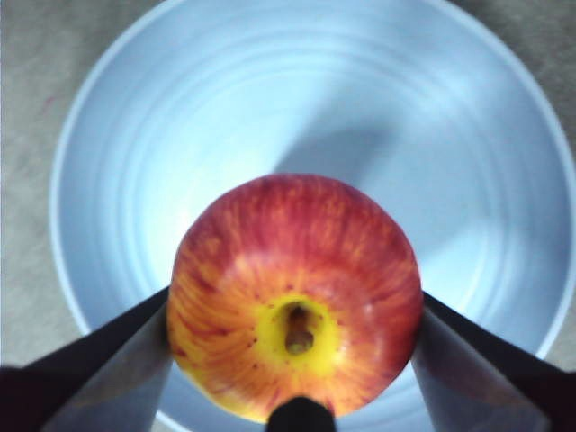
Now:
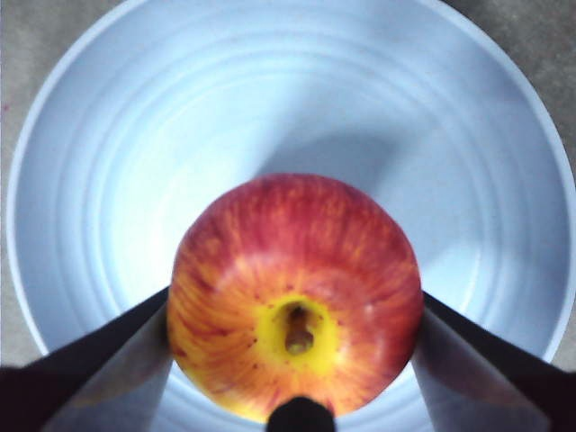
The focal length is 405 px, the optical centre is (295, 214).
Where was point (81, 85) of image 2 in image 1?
[119, 82]
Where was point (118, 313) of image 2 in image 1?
[148, 293]
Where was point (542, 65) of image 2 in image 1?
[544, 62]
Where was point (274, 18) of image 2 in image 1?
[295, 19]
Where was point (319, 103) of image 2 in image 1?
[336, 98]
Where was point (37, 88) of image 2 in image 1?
[77, 84]
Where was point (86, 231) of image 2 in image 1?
[121, 216]
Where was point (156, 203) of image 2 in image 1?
[184, 191]
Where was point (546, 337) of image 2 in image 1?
[549, 318]
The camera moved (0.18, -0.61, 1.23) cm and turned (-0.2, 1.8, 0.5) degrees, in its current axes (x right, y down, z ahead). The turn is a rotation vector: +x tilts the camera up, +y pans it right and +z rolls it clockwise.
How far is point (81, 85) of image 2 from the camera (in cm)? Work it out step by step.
Match in image 1: (119, 82)
Lens distortion: small
With the camera's turn undone = (119, 82) rotated by (0.2, -1.8, -0.5) degrees = (102, 80)
Shift in x = 102 - 81 = 21 px
Pixels from centre = 102 - 295 = -193 px
Depth = (focal length × move right - pixels from centre × move ahead) / shift = (405 × 0.18 - (-193) × 1.23) / 21 = (72.9 - (-237.39)) / 21 = 310.29 / 21 = 14.8 cm
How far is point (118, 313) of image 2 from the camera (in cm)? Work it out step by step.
Match in image 1: (148, 293)
Lens distortion: small
With the camera's turn undone = (148, 293) rotated by (0.2, -1.8, -0.5) degrees = (134, 294)
Shift in y = 294 - 313 = -19 px
Pixels from centre = 294 - 214 = 80 px
Depth = (focal length × move down - pixels from centre × move ahead) / shift = (405 × (-0.61) - 80 × 1.23) / (-19) = (-247.05 - 98.4) / (-19) = -345.45 / (-19) = 18.2 cm
